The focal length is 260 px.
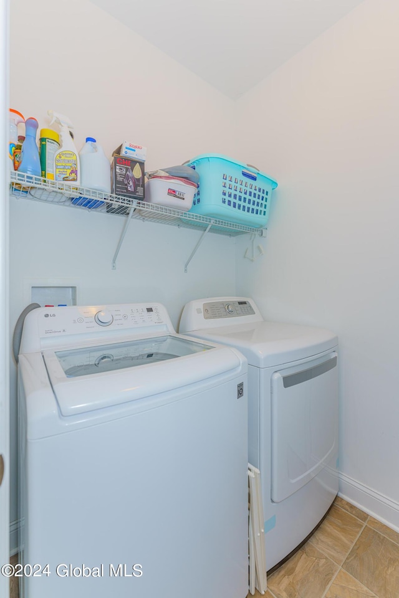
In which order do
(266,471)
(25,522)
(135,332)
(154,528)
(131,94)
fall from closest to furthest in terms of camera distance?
(25,522), (154,528), (266,471), (135,332), (131,94)

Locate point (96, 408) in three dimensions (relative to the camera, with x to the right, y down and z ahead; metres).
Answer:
(-0.27, 0.29, 0.69)

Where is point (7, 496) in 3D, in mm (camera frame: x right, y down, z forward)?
(-342, 352, 471)

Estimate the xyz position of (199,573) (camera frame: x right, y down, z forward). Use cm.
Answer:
(0, 94, 90)

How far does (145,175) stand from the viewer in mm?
1447

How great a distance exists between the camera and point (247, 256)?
2.24 meters

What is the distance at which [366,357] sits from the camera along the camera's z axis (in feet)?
5.03

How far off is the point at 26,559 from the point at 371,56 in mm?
2579

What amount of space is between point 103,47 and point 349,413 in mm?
2656

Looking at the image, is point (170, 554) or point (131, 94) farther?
point (131, 94)

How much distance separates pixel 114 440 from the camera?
2.34 ft

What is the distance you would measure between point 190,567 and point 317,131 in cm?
232

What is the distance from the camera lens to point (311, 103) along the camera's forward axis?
1.78 metres

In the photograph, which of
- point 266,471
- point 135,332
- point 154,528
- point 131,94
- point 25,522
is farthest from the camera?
point 131,94

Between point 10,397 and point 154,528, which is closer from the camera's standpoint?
point 154,528

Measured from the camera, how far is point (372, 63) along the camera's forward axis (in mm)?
1496

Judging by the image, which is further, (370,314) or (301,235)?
(301,235)

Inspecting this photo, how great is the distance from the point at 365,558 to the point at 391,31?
269cm

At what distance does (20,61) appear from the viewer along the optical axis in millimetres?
1312

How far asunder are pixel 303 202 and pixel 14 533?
2460 millimetres

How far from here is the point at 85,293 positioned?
151cm

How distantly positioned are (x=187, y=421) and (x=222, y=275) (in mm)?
1546

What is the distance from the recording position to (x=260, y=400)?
3.70 feet
